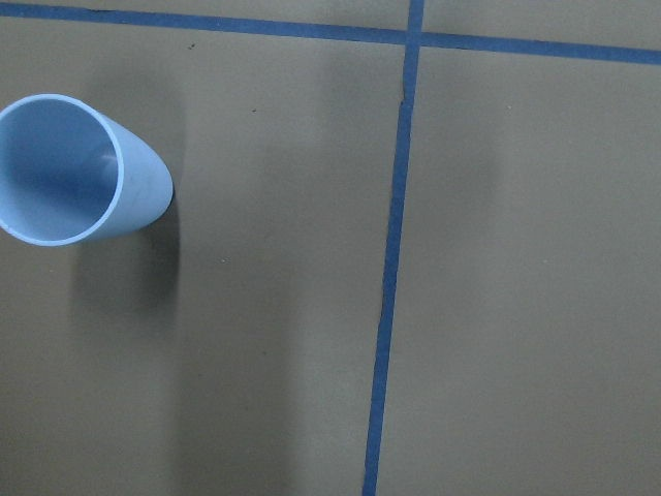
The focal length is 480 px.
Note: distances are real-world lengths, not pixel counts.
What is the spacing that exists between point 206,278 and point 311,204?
0.311 ft

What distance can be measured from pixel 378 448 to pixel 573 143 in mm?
261

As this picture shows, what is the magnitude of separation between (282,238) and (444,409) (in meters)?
0.172

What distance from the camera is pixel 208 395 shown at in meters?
0.353

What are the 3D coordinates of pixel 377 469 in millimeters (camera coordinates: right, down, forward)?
(34, 164, 351)

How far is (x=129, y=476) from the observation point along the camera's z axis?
35.7 cm

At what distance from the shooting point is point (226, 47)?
344 mm

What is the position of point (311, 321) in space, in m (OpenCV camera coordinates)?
(-0.015, 0.055, 0.349)

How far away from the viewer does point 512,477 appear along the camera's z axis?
1.140ft

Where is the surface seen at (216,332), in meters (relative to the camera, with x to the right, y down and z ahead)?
(-0.085, 0.063, 0.352)

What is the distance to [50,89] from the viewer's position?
350 millimetres

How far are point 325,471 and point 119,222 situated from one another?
229 mm

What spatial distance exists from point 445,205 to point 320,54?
5.53 inches

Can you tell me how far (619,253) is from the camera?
340 mm

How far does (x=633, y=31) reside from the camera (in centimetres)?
33.4

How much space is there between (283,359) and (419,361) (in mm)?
100

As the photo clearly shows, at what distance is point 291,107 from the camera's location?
344 millimetres

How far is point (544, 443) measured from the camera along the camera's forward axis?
0.346 metres
